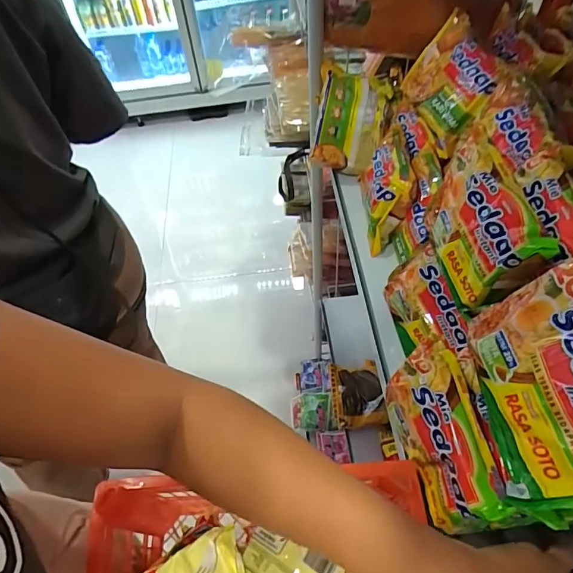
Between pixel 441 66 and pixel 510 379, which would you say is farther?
pixel 441 66

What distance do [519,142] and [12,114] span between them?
52.0cm

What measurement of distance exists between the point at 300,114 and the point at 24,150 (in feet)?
1.594

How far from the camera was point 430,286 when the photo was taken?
41.6 cm

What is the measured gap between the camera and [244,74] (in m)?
2.098

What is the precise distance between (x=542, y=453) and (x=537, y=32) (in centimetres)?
46.8

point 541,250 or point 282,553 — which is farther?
point 282,553

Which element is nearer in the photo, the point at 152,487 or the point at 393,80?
the point at 152,487

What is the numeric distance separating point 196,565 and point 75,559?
10.6 centimetres

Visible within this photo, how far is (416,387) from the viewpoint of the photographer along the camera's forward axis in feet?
1.166

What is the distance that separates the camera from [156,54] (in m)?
2.339

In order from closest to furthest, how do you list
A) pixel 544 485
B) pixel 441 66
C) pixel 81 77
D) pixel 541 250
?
1. pixel 544 485
2. pixel 541 250
3. pixel 441 66
4. pixel 81 77

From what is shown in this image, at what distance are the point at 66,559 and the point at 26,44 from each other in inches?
20.57

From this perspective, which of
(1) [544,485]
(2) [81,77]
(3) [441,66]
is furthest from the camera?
(2) [81,77]

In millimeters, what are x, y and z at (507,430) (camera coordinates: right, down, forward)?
(147, 96, 291)

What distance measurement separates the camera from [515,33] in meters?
0.479

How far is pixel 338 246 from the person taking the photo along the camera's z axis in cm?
95.4

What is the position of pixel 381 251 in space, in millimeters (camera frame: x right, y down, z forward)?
(118, -43, 542)

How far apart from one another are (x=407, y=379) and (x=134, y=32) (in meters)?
2.520

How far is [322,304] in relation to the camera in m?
0.996

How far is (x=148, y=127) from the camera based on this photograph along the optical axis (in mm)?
2391

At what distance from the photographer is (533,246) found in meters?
0.307

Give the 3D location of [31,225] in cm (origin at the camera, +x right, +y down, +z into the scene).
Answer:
(-32.3, -7.7, 54.4)
